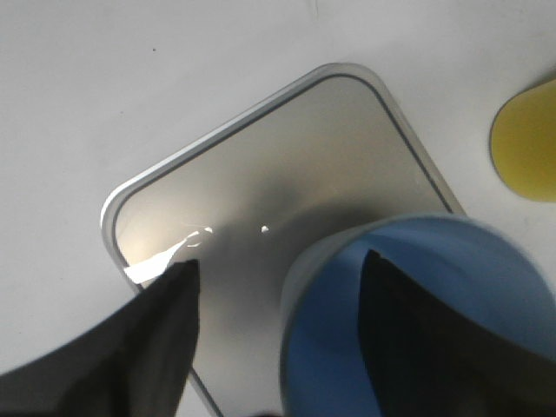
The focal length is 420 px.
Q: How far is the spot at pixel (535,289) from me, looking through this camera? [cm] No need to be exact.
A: Approximately 15 cm.
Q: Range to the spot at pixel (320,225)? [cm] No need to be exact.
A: Approximately 18 cm.
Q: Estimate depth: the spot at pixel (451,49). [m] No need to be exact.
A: Approximately 0.22 m.
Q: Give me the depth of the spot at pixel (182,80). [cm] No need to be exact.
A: Approximately 21 cm.
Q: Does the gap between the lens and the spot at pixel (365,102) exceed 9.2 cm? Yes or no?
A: Yes.
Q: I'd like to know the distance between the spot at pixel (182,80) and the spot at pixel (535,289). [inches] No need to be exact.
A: Approximately 7 in.
